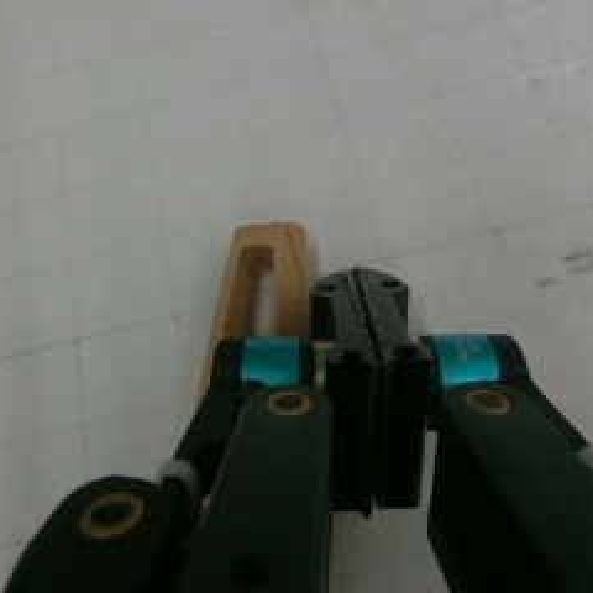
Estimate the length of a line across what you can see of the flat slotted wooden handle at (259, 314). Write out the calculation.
True size ≈ 1.7 cm
Edges: (218, 306), (308, 325)
Size in pixels = √((308 − 218)² + (325 − 306)²) = 92 px
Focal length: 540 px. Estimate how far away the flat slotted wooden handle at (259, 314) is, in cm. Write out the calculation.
Distance from the camera = focal length × true size ÷ size in pixels = 540 × 1.7 ÷ 92 = 10.0 cm
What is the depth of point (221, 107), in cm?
13.8
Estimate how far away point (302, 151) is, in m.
0.130
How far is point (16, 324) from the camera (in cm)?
12.5
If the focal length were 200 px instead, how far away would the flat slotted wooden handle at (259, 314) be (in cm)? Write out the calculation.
Distance from the camera = focal length × true size ÷ size in pixels = 200 × 1.7 ÷ 92 = 3.7 cm
